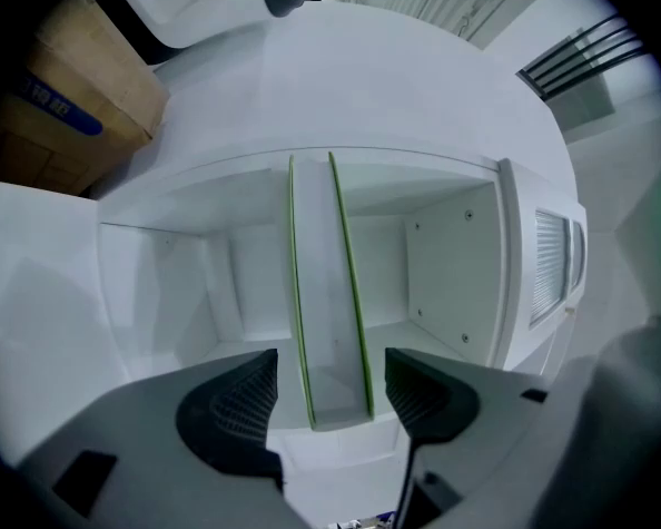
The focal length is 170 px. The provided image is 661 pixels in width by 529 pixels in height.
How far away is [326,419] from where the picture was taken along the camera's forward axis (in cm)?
7.3

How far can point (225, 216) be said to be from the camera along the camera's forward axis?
227 mm

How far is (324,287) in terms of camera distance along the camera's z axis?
82 mm

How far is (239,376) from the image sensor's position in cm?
5.3

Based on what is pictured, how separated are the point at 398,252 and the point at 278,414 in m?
0.372

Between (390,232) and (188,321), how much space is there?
454 mm

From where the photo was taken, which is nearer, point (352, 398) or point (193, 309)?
point (352, 398)

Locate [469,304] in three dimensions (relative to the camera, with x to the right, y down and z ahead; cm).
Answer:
(20.7, 6.0, 20.5)

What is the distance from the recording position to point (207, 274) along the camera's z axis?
1.079ft

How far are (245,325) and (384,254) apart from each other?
0.358 m

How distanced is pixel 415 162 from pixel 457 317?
9.56 inches

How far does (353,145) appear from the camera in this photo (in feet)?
0.403

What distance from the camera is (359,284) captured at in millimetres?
367

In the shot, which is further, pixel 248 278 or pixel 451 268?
pixel 248 278

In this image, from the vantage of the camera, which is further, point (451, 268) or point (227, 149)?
point (451, 268)

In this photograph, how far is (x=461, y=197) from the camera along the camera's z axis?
19.8 centimetres

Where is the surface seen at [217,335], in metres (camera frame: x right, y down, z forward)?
(-0.265, 0.166, 0.334)

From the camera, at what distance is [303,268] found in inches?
3.36

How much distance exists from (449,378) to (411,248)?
350 mm

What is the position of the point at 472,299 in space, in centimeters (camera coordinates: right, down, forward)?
(20.7, 5.0, 19.9)

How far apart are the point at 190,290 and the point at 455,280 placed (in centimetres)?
47.8

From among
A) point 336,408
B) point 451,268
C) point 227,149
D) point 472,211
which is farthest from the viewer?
point 451,268

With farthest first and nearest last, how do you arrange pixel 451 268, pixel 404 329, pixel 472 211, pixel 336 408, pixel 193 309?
pixel 404 329 → pixel 193 309 → pixel 451 268 → pixel 472 211 → pixel 336 408
